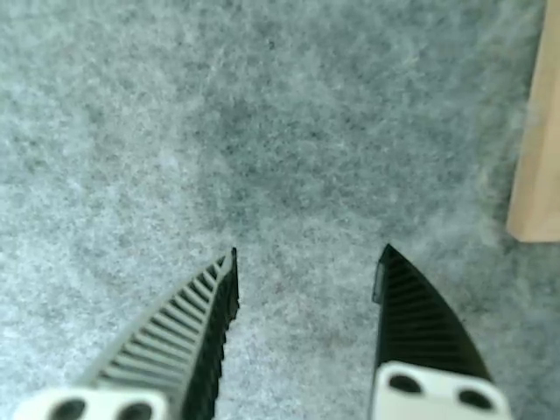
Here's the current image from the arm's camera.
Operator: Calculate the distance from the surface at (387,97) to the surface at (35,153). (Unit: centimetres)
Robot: About 10.5 centimetres
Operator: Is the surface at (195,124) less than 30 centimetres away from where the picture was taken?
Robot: Yes
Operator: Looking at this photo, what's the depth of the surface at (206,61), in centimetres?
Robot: About 10.8 centimetres
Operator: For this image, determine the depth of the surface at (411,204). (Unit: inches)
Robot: About 4.9 inches
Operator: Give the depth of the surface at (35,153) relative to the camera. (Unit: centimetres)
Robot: About 11.9 centimetres
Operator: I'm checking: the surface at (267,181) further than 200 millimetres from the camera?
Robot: No
